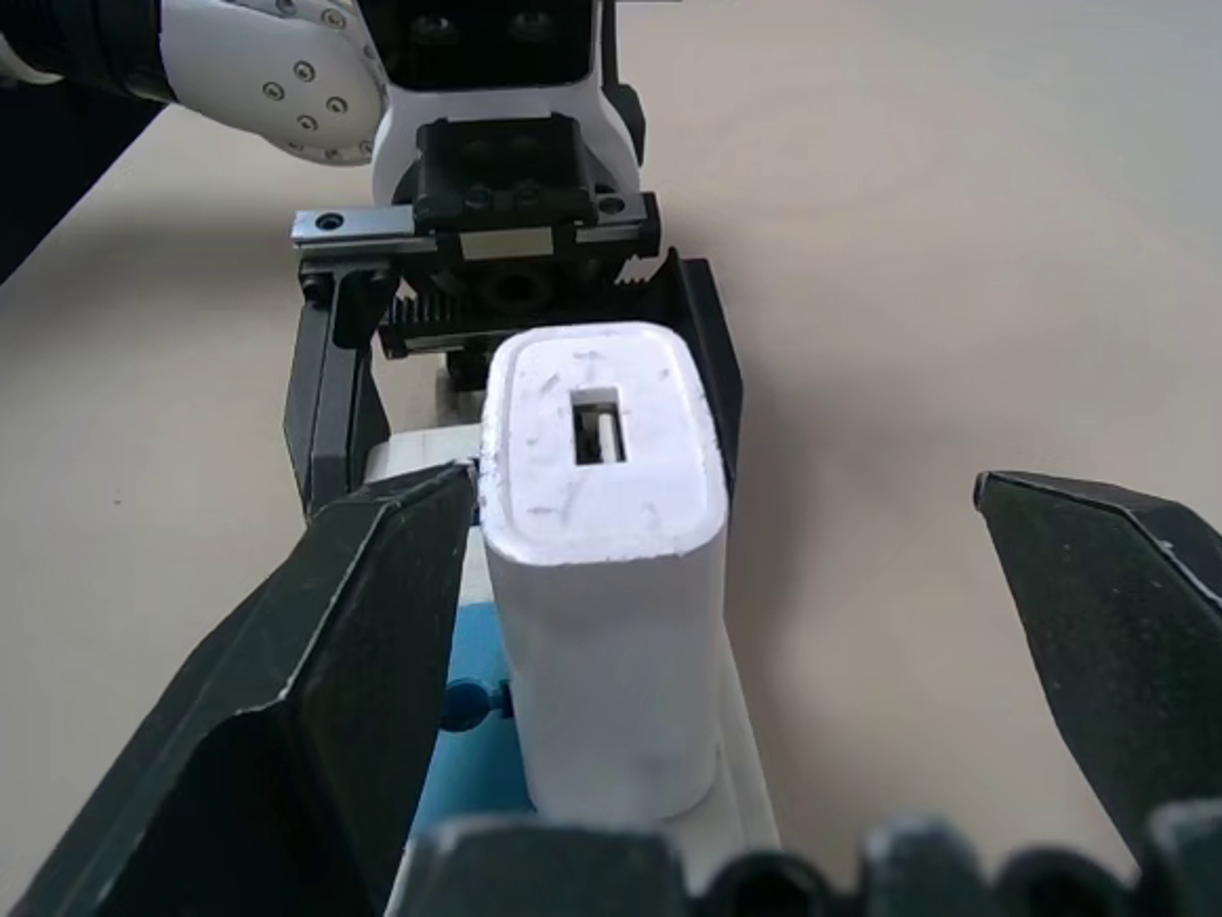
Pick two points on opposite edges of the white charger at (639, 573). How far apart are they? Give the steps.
Real size ≈ 2.4 cm
Opposite edges: (491, 573), (722, 573)
Apparent size = 722 − 491 = 231 px
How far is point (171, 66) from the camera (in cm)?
23.5
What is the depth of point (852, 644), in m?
0.164
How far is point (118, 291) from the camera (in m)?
0.273
